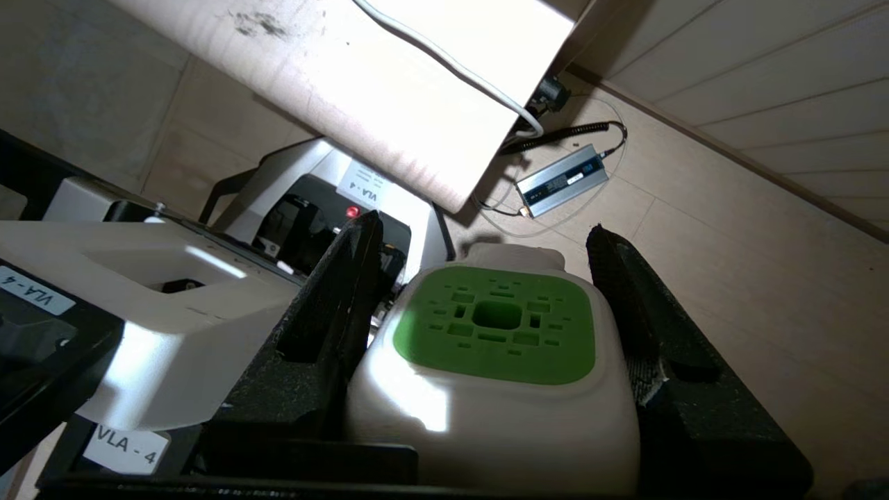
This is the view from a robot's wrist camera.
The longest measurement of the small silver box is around 21.3 cm.
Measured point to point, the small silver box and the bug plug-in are 108.8 cm apart.
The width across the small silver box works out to 9.9 cm.
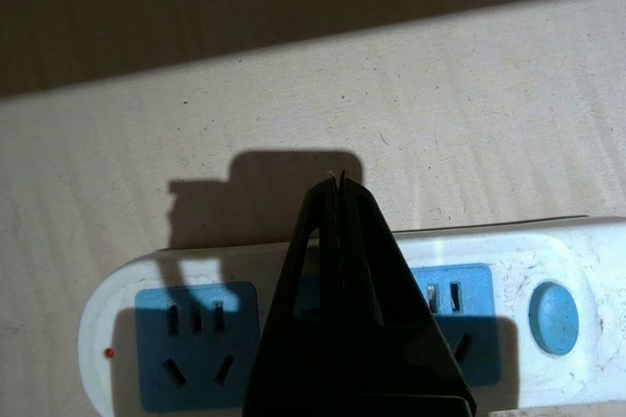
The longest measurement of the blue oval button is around 2.0 cm.
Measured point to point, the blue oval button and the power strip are 1.9 cm apart.
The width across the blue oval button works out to 1.4 cm.
